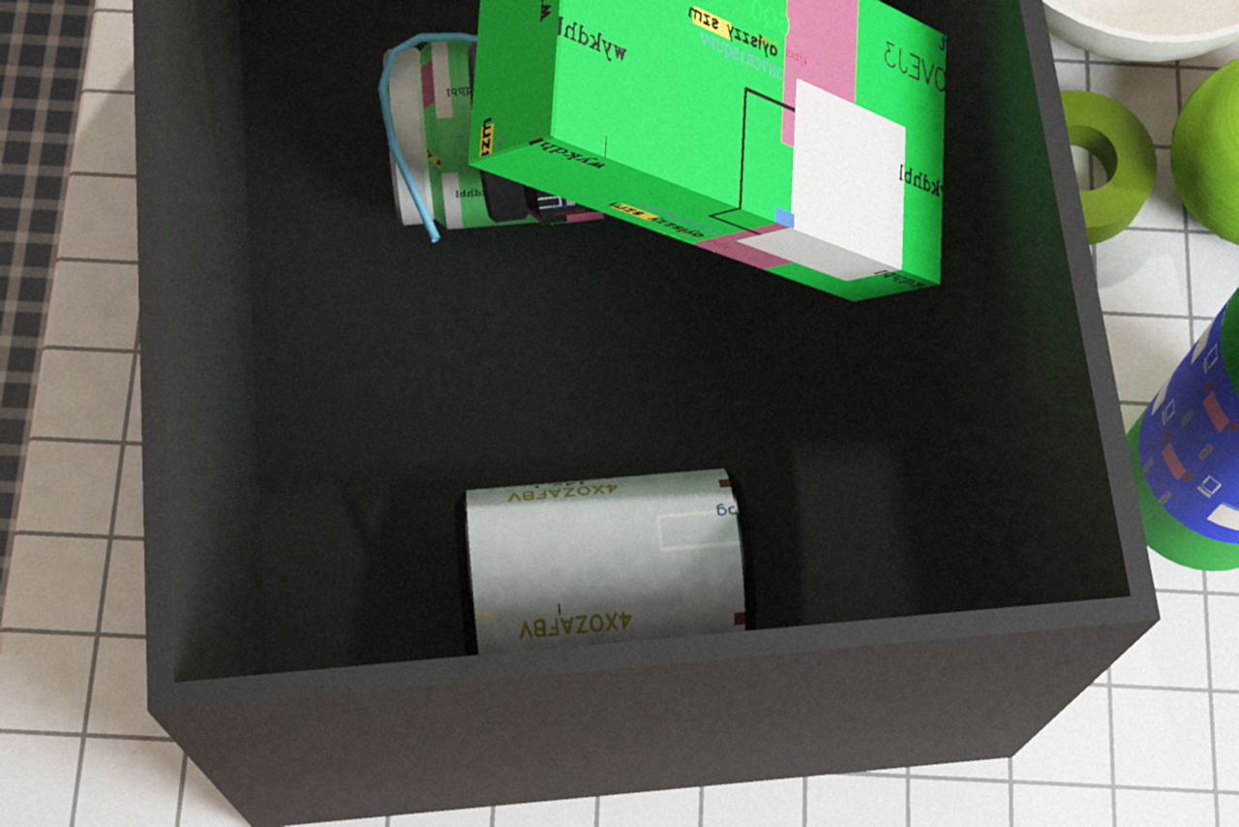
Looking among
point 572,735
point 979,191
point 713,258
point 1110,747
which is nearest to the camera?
point 572,735

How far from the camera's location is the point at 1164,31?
3.069 ft

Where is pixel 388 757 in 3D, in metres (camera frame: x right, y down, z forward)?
(-0.078, 0.116, 0.704)

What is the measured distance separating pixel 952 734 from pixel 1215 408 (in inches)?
5.97

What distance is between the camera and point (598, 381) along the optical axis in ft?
2.872

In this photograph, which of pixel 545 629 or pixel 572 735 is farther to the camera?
pixel 545 629

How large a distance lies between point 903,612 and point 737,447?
9.6cm

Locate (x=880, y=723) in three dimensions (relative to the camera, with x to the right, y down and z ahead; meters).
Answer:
(0.092, 0.109, 0.734)

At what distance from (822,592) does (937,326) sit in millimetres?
120

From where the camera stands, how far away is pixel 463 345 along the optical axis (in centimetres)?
87.9

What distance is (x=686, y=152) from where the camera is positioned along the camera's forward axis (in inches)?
25.05

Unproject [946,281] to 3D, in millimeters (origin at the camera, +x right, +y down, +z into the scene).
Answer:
(132, -53, 840)

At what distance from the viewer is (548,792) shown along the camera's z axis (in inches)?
31.45

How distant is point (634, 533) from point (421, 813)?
14.5cm

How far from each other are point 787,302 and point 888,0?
0.142 m

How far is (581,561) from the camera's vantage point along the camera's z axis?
77.2 cm

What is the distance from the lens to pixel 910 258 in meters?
0.709

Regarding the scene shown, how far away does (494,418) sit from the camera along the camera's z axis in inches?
34.19

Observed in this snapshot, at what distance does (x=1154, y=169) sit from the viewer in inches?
35.36

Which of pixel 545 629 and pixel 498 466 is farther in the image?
pixel 498 466

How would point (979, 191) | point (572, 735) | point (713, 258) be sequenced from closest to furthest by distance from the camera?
point (572, 735) < point (979, 191) < point (713, 258)

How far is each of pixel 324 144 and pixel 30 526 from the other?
207mm

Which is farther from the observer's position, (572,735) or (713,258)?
(713,258)
